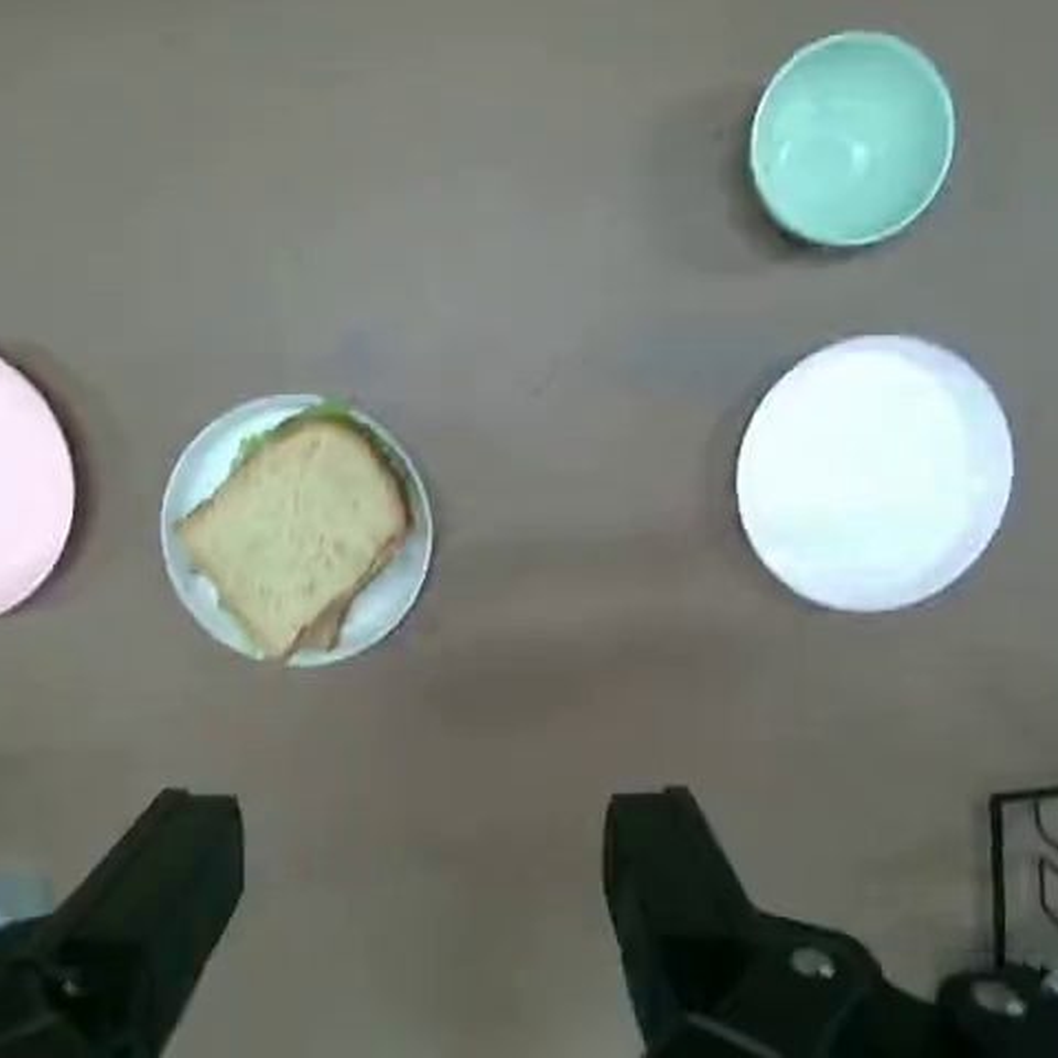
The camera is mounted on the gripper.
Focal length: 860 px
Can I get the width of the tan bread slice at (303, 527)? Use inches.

5.5 inches

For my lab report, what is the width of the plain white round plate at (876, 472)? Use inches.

7.3 inches

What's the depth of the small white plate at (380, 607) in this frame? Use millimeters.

599 millimeters

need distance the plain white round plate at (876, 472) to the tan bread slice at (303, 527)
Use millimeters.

386 millimeters

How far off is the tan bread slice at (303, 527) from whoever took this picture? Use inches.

20.9 inches

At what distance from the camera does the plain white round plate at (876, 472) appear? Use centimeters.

58.1 centimeters

